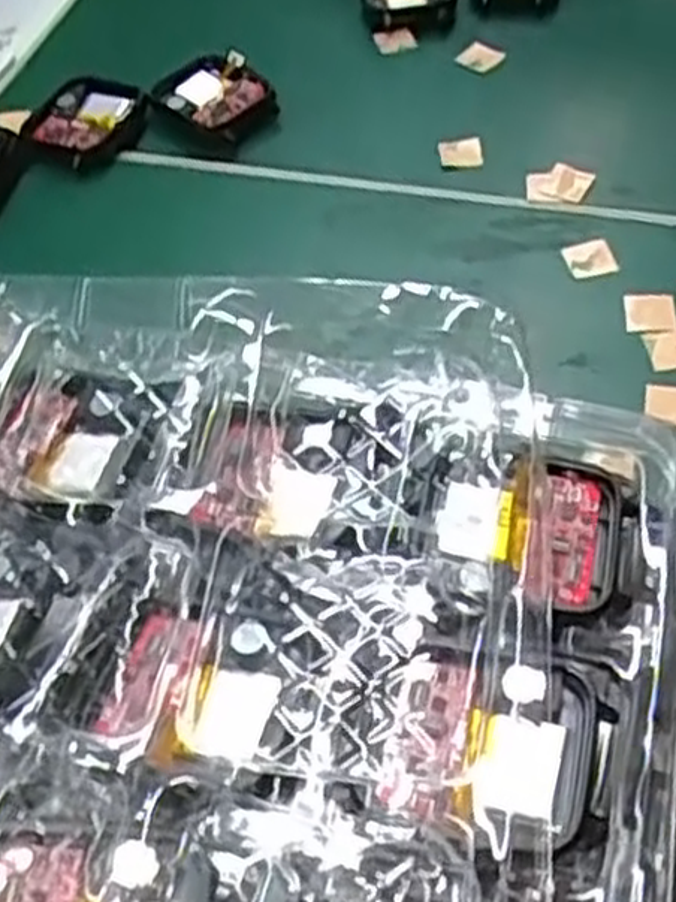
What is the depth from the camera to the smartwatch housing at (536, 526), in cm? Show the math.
Edge pixels: (437, 536), (635, 536)
True span across the line of sight ≈ 4.2 cm
Apparent span = 635 − 437 = 198 px
Focal length ≈ 1070 px
Distance = focal length × true span / apparent span = 1070 × 4.2 / 198 = 22.7 cm
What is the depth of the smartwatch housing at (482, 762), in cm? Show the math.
Edge pixels: (398, 720), (600, 780)
True span across the line of sight ≈ 4.0 cm
Apparent span = √((600 − 398)² + (780 − 720)²) = 211 px
Distance = focal length × true span / apparent span = 1070 × 4.0 / 211 = 20.3 cm
